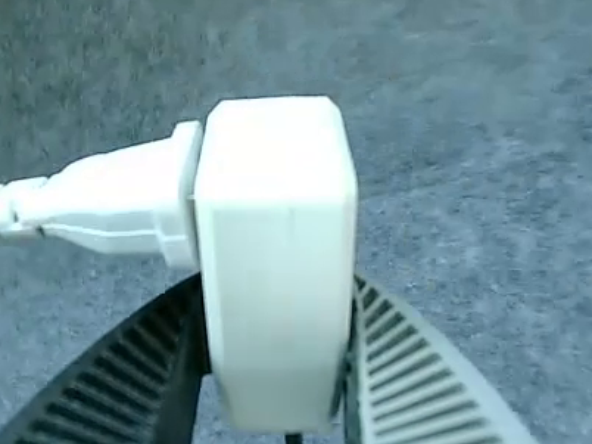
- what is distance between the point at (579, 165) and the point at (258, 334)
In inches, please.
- Best guess: 6.0 in.
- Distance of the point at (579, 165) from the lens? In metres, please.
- 0.221 m or so.
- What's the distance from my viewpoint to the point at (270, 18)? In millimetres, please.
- Close to 257 mm.
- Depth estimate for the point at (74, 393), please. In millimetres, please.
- The point at (74, 393) sits about 93 mm away.
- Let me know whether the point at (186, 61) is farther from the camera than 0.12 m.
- yes
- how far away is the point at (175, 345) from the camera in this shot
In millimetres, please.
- 107 mm, roughly.
